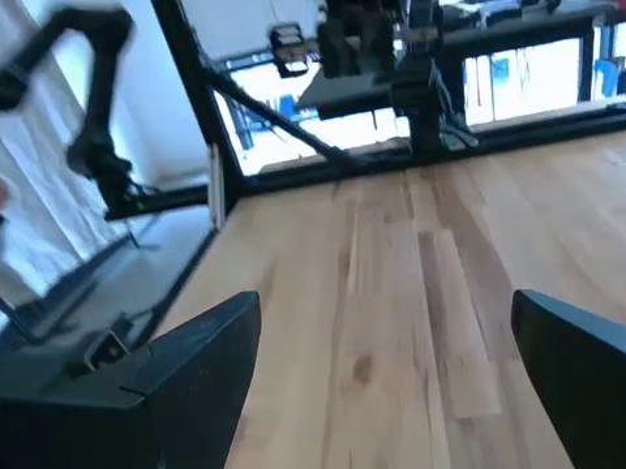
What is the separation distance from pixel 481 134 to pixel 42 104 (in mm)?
2639

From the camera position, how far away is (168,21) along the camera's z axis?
69.7cm

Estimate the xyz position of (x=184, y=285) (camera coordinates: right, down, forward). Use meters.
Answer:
(-0.173, 0.070, 0.596)

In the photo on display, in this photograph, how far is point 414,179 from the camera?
70.0cm

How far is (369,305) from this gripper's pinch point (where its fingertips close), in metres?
0.353

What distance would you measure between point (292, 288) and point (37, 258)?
2471 mm

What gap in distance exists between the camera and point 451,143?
28.38 inches

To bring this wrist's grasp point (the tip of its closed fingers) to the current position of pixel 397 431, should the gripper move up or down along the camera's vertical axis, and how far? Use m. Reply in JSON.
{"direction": "down", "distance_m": 0.132}

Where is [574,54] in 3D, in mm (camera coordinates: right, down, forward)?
(1601, -1109, 2443)

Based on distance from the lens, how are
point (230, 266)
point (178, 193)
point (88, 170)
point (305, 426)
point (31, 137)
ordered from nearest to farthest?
1. point (305, 426)
2. point (230, 266)
3. point (88, 170)
4. point (178, 193)
5. point (31, 137)

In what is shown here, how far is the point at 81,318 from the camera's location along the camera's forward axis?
7.988ft

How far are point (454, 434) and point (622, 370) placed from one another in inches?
10.76

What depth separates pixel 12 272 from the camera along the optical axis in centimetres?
234.3

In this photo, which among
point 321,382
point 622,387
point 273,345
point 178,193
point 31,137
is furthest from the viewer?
point 31,137

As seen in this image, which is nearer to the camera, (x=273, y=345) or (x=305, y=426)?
(x=305, y=426)

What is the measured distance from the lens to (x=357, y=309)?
1.485 feet

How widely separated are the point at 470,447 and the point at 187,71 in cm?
69.6

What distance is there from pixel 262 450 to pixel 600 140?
0.679m

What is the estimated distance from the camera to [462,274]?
45.4cm

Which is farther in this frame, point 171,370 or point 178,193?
point 178,193

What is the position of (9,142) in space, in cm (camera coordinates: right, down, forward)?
(-158.0, -48.2, 237.0)

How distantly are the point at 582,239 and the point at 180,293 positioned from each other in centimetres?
50.0

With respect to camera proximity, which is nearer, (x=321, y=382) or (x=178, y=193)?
(x=321, y=382)

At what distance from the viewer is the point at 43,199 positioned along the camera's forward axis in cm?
254.1

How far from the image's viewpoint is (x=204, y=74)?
740 mm

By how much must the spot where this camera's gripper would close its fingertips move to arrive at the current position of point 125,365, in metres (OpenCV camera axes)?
(-0.051, 0.002, -0.038)

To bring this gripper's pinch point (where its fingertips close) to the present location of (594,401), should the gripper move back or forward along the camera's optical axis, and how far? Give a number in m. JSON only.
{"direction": "back", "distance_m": 0.036}
